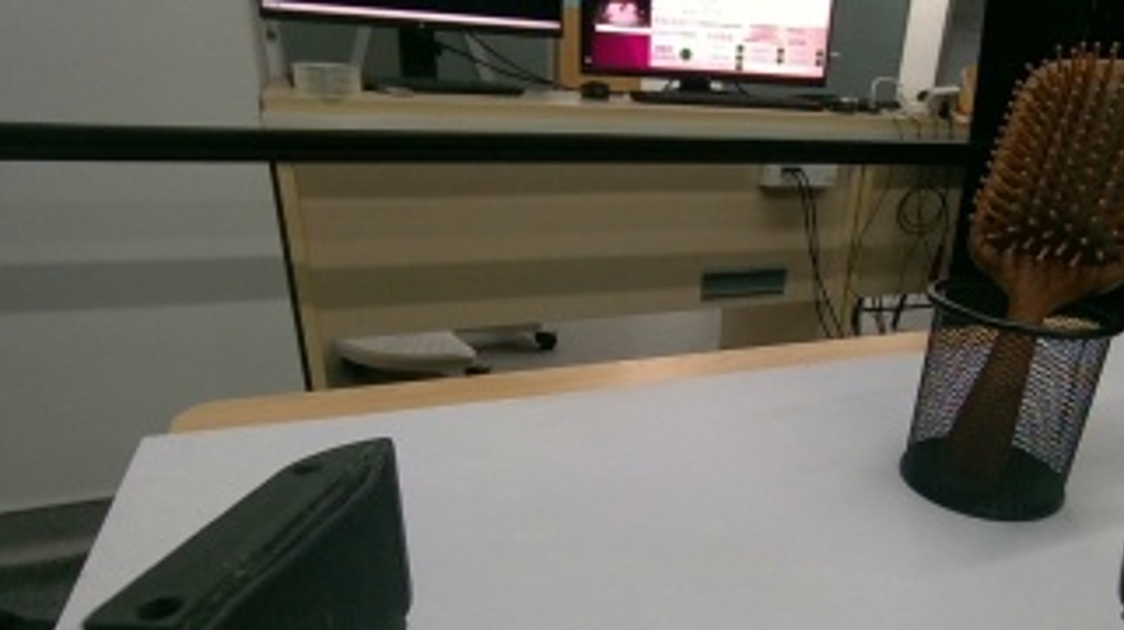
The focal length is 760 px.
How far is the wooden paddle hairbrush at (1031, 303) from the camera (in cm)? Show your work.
Actual span ≈ 22.3 cm
Endpoints: (967, 484), (1120, 56)
Span in the image = √((1120 − 967)² + (484 − 56)²) = 455 px
Distance = focal length × actual span ÷ span in the image = 760 × 22.3 ÷ 455 = 37.2 cm
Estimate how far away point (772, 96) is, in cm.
187.0
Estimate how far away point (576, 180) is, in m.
1.449
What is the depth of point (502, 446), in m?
0.411
